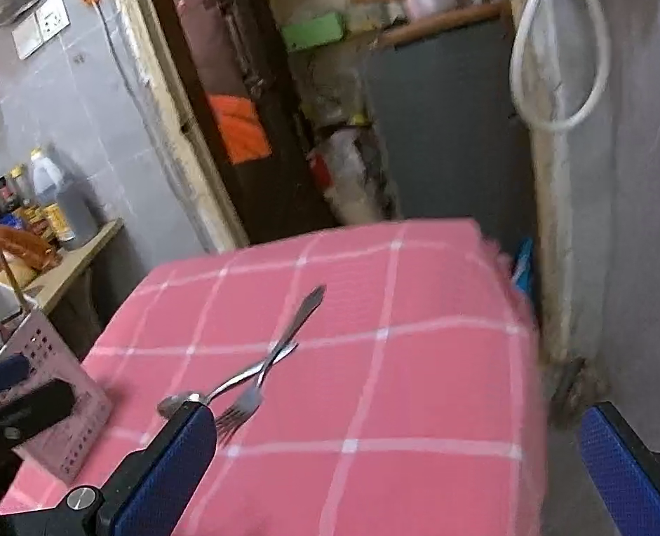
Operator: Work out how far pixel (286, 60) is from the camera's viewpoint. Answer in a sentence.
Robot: Looking through the camera, pixel (286, 60) is about 169.4 cm away.
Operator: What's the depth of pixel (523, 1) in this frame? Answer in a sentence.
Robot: The distance from the camera to pixel (523, 1) is 58.4 cm.
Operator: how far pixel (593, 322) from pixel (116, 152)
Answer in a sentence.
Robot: The real-world distance between pixel (593, 322) and pixel (116, 152) is approximately 119.9 cm.
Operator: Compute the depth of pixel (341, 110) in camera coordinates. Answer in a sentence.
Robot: Pixel (341, 110) has a depth from the camera of 199.6 cm.
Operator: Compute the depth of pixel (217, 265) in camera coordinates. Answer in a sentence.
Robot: The camera sees pixel (217, 265) at a depth of 51.6 cm.
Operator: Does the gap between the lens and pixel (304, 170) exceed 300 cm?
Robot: No
